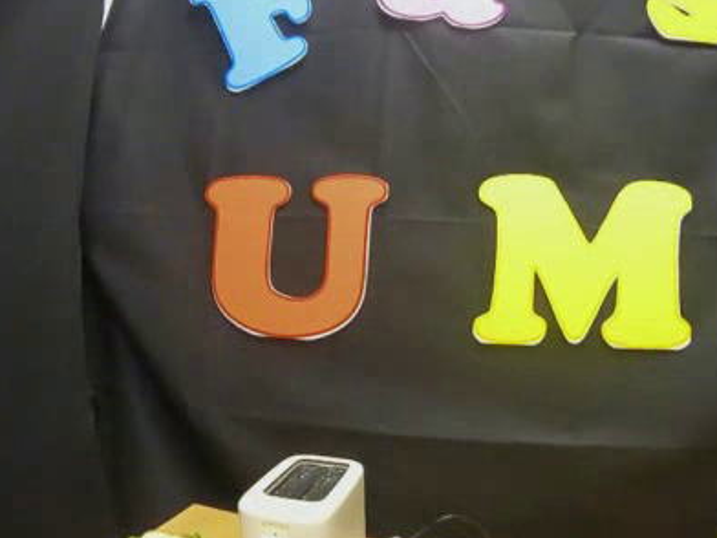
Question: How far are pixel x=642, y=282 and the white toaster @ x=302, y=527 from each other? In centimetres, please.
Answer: 60.8 centimeters

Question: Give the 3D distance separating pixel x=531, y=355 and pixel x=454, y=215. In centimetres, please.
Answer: 26.6 centimeters

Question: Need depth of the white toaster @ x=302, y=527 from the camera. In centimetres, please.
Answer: 56.8 centimeters

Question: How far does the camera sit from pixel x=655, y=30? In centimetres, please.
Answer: 80.5 centimeters

